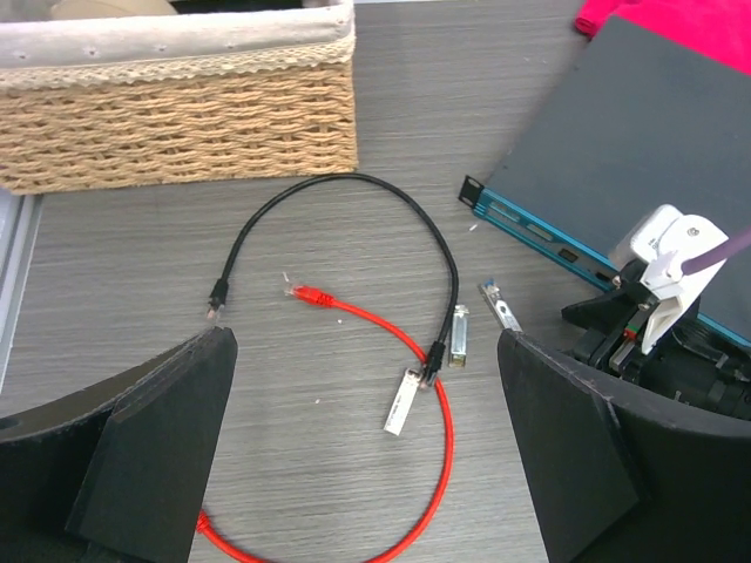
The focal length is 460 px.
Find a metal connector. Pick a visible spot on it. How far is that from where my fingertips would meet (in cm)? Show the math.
Where the fingertips would meet: pixel (366, 340), depth ≈ 14.9 cm
Metal connector: pixel (458, 352), depth ≈ 39.5 cm
Ahead = object depth - fingertip depth = 39.5 - 14.9 = 24.6 cm
Right of the fingertips ≈ 7.3 cm
Down from the fingertips ≈ 4.0 cm
Distance = √(ahead² + right² + down²) = √(24.6² + 7.3² + 4.0²) = 26.0 cm
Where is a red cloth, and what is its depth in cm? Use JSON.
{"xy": [712, 28], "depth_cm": 50.7}
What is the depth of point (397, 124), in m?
0.497
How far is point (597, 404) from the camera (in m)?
0.086
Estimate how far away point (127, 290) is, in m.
0.421
